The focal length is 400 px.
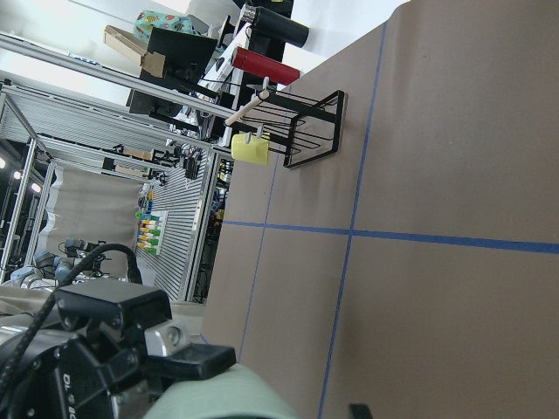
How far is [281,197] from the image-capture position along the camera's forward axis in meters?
1.017

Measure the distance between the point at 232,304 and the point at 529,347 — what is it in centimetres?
88.2

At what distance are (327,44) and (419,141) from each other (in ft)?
2.340

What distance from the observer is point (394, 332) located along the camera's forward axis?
56.7 centimetres

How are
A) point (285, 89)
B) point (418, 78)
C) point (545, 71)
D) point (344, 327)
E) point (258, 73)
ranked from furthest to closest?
point (258, 73) > point (285, 89) > point (344, 327) > point (418, 78) > point (545, 71)

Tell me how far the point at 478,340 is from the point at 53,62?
133.5cm

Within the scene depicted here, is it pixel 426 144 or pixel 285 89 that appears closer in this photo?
pixel 426 144

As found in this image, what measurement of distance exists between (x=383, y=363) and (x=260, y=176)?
711mm

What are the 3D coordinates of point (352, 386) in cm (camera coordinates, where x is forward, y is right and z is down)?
(62.5, 11.3, 27.7)

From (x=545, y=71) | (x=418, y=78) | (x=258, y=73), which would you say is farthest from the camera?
(x=258, y=73)

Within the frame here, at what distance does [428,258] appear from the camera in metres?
0.537

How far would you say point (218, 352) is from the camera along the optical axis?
24.7 cm

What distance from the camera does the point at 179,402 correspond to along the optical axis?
0.204 metres

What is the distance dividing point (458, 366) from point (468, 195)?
0.202 metres

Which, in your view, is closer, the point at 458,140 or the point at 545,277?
the point at 545,277

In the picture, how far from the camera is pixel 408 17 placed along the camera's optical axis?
0.685m

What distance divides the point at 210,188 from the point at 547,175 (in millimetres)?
1659

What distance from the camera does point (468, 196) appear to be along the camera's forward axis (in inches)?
19.63

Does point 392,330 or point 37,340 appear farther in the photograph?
point 392,330

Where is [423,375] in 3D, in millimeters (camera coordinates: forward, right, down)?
(506, 180, 211)

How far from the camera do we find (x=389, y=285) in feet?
1.947

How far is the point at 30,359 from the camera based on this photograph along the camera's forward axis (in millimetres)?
264

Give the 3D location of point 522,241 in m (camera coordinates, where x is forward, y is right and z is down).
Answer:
(0.424, 0.256, 0.035)
